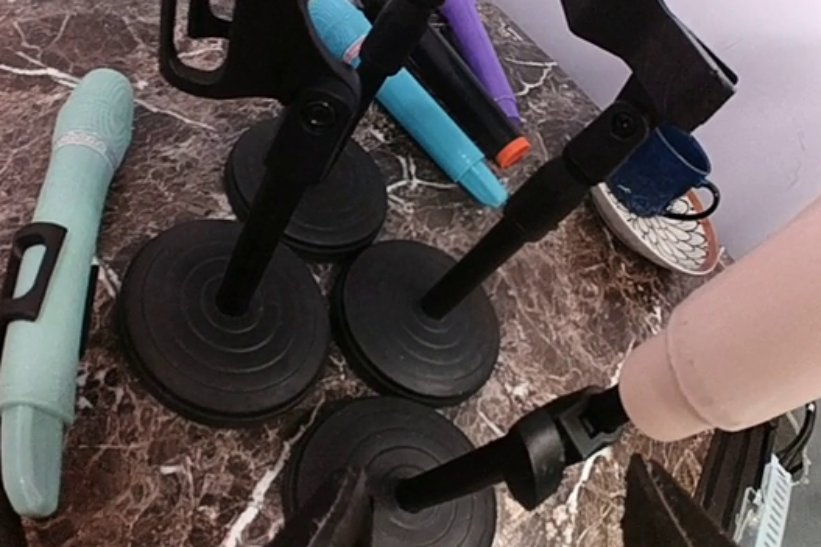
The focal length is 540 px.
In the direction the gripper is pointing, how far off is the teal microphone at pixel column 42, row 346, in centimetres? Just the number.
4.6
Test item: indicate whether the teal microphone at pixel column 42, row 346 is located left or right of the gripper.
left
